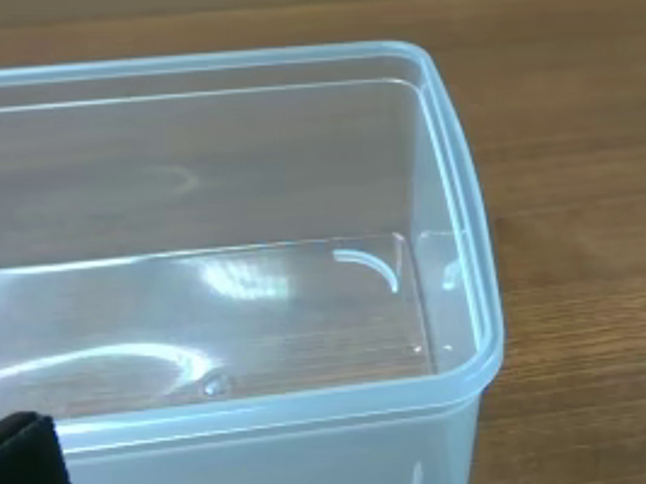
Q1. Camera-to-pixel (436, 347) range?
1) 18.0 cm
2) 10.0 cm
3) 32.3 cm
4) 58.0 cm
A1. 3)

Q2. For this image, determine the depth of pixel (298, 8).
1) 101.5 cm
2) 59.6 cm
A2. 2)

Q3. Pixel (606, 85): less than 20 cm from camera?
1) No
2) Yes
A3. 1)

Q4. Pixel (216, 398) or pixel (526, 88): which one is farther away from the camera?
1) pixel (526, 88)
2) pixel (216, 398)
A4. 1)

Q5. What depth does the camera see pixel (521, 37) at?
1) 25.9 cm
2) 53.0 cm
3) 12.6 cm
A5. 2)

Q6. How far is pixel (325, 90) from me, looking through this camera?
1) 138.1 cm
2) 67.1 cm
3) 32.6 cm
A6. 3)

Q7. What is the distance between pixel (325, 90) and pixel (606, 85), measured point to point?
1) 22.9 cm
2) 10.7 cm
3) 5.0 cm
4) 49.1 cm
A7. 1)

